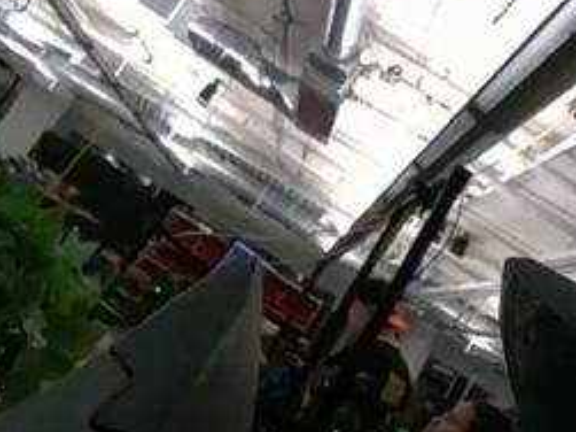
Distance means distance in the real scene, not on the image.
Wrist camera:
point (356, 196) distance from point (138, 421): 556.4 centimeters
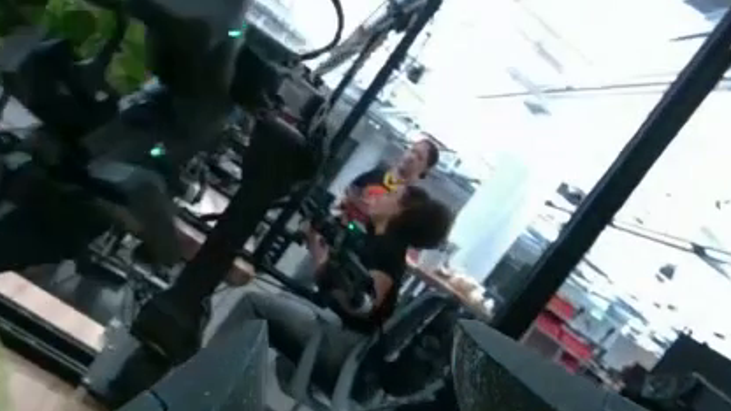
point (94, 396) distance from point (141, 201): 53.4 centimeters
